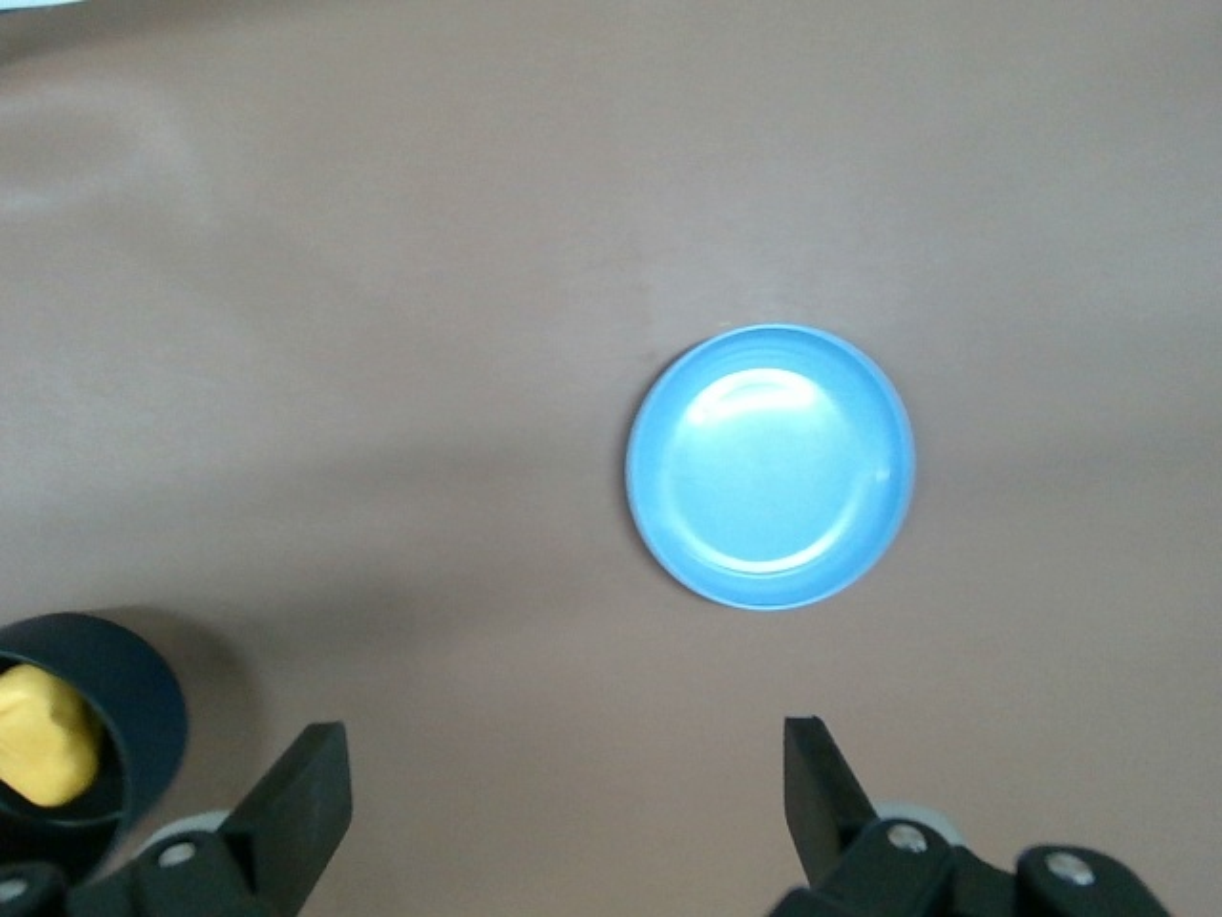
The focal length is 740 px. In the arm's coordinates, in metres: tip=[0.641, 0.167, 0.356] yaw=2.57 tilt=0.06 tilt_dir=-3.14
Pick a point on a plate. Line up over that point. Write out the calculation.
Plate: at (770, 463)
Going straight down, the gripper lands at: (570, 504)
Gap right in the image ≈ 0.142 m
Gap up in the image ≈ 0.027 m
Image right, in the arm's axes = (cos(yaw), sin(yaw)) = (cos(2.57), sin(2.57)) = (-0.841, 0.541)
Image up, in the arm's axes = (-sin(yaw), cos(yaw)) = (-0.541, -0.841)
Move = gap right · image right + gap up · image up = 0.142 · (-0.841, 0.541) + 0.027 · (-0.541, -0.841) = (-0.134, 0.054) m
Target = tip + move = (0.641, 0.167) + (-0.134, 0.054) = (0.507, 0.221) m
Distance to move = √((-0.134)² + 0.054²) = 0.144 m
Lined up before moving (within 0.02 m)? 0.144 ≥ 0.02, so no
